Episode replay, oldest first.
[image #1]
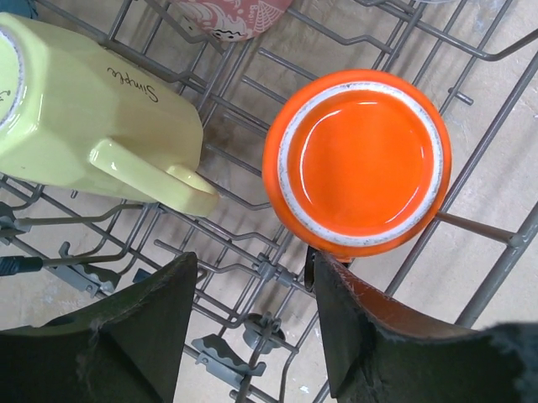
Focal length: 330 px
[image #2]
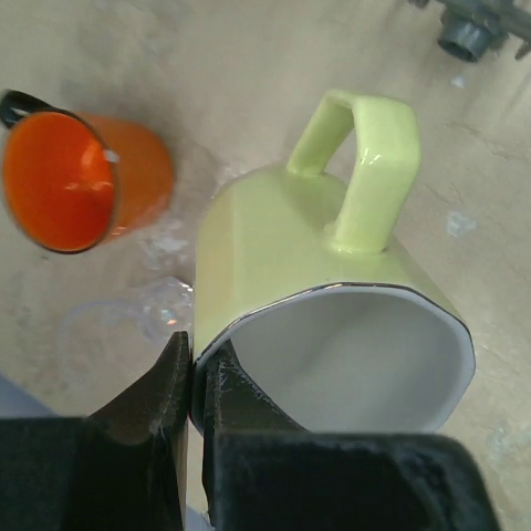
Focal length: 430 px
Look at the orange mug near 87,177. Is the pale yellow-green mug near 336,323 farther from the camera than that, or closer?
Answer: closer
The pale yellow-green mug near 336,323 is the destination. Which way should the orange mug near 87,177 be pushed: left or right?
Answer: right
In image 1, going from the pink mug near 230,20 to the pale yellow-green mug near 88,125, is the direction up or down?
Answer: down
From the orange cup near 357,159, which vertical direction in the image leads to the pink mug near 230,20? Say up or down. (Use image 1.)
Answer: up
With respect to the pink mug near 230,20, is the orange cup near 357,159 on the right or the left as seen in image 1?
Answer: right
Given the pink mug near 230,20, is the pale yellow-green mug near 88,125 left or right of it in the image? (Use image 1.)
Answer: left
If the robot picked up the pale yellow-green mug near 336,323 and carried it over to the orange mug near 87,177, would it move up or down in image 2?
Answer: up
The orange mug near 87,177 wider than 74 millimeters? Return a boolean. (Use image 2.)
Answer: true
